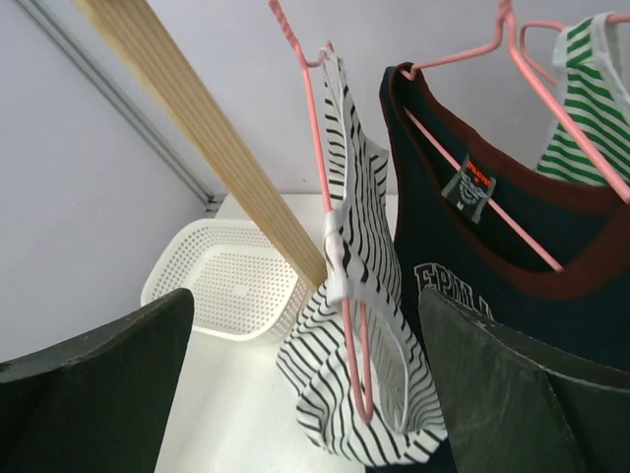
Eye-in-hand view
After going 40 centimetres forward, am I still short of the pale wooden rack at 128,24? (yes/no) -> No.
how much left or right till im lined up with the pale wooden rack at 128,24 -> Left: 14.2 centimetres.
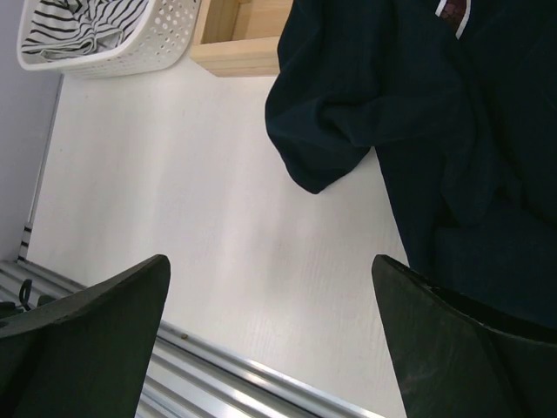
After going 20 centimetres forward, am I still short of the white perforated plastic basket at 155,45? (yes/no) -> Yes.
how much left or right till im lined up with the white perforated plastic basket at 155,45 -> Left: 15.1 centimetres.
